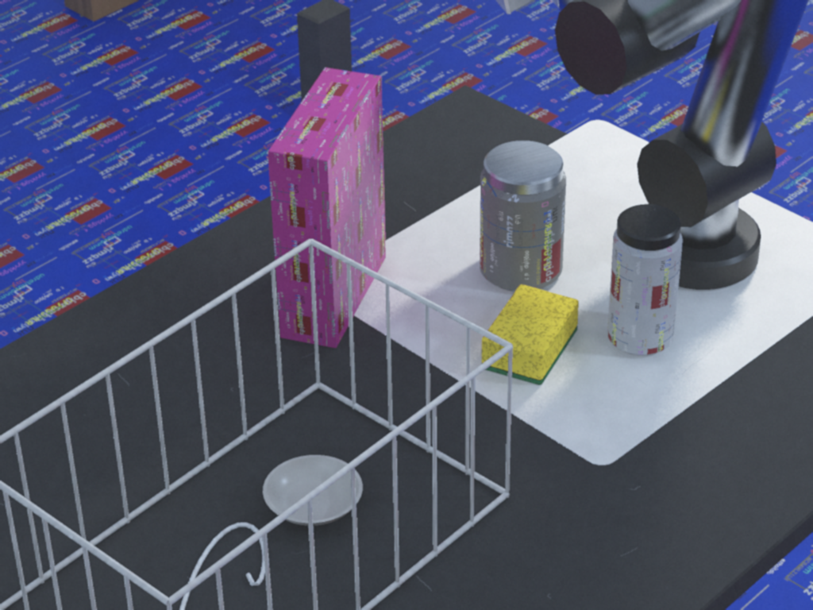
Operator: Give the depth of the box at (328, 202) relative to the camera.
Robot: The depth of the box at (328, 202) is 6.0 feet.
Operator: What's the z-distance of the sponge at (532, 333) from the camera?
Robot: From the viewpoint of this photo, the sponge at (532, 333) is 6.2 feet away.
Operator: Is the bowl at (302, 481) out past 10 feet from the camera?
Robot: no
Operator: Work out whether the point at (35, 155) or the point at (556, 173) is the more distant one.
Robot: Of the point at (35, 155) and the point at (556, 173), the more remote from the camera is the point at (35, 155).
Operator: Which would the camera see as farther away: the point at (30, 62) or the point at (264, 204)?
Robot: Of the point at (30, 62) and the point at (264, 204), the camera is farther from the point at (30, 62).
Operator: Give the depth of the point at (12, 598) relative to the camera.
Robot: The distance between the lens and the point at (12, 598) is 5.5 feet.
